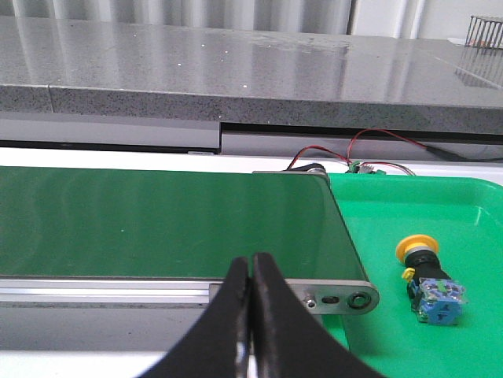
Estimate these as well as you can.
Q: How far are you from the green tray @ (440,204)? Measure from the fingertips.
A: It measures 422 mm.
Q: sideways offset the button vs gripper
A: Probably 144 mm right.
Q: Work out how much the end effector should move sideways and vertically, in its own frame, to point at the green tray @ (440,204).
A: You'd move 226 mm right and 122 mm down.
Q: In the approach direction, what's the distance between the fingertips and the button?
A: 177 mm from the fingertips.
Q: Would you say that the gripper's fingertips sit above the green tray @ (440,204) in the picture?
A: No.
